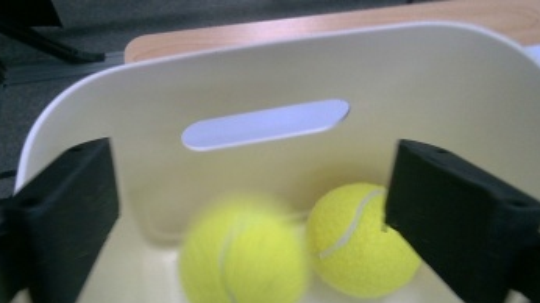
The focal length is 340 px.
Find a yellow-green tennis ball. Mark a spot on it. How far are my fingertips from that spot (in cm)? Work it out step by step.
Where the fingertips would meet: pixel (245, 172), depth ≈ 10.8 cm
Yellow-green tennis ball: pixel (365, 261), depth ≈ 17.8 cm
Ahead = object depth − fingertip depth = 17.8 − 10.8 = 7.0 cm
Right of the fingertips ≈ 6.7 cm
Down from the fingertips ≈ 4.4 cm
Total distance = √(ahead² + right² + down²) = √(7.0² + 6.7² + 4.4²) = 10.6 cm
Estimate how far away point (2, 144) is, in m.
1.099
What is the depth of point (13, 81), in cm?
121.0
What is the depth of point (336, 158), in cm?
19.3
